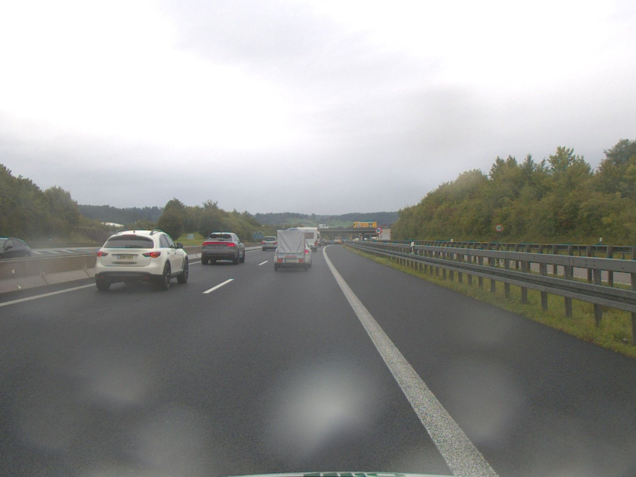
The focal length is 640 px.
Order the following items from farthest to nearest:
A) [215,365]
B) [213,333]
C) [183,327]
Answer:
[183,327] > [213,333] > [215,365]

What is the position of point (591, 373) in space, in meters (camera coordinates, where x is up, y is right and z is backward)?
(-1.47, 3.13, -7.33)

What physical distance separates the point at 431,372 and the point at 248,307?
7.08 m

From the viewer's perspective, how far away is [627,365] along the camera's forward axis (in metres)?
7.80

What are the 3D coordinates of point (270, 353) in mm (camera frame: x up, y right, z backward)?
(-1444, -626, -8442)

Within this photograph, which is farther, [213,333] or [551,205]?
[551,205]

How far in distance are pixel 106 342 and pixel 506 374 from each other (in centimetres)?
551

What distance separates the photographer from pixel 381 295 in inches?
671

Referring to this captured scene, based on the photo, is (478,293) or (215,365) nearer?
(215,365)

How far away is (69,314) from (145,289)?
4.88 meters

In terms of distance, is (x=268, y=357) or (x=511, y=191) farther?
(x=511, y=191)

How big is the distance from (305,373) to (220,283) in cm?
1374

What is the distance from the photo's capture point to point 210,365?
7.69m

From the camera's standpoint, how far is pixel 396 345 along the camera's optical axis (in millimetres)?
9100

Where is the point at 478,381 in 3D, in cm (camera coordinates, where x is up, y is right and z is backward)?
(-145, 171, -683)

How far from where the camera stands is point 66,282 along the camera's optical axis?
20012 mm

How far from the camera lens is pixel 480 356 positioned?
27.0 ft

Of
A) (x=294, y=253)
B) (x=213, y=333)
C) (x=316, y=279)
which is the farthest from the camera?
(x=294, y=253)

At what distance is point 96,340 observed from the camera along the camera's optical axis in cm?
944

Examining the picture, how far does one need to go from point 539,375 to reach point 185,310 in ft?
26.5

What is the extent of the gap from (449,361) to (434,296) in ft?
28.3

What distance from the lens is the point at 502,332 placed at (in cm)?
1031

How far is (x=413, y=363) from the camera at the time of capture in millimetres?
7859
